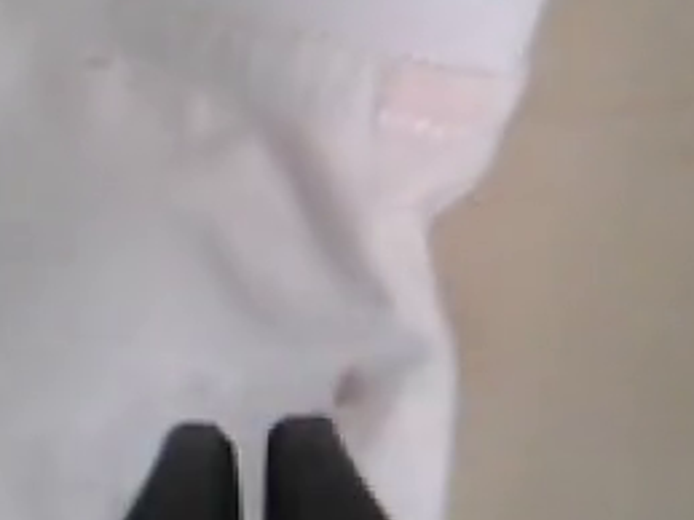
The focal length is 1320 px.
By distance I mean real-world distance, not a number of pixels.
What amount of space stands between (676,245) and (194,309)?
7.5 centimetres

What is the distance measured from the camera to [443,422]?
19.8 cm

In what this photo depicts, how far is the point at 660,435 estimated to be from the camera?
0.188 m

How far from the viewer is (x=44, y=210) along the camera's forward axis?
8.85 inches

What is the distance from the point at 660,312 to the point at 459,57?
0.045 m

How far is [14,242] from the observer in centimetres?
22.7

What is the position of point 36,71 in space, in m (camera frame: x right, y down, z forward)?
(-0.055, -0.033, 0.228)

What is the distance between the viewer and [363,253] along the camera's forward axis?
199 millimetres

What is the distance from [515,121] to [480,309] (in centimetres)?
2.8

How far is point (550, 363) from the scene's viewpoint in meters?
0.195

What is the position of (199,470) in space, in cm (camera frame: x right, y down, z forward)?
(-1.2, 1.6, 10.5)

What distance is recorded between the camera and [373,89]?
19.4 cm

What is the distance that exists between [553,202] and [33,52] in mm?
96

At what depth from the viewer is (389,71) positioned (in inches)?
7.58

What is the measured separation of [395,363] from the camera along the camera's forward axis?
0.198 meters

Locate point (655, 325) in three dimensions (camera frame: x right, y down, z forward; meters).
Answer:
(0.042, 0.009, 0.188)

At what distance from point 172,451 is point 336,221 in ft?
0.312

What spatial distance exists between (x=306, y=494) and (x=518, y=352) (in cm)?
10.0
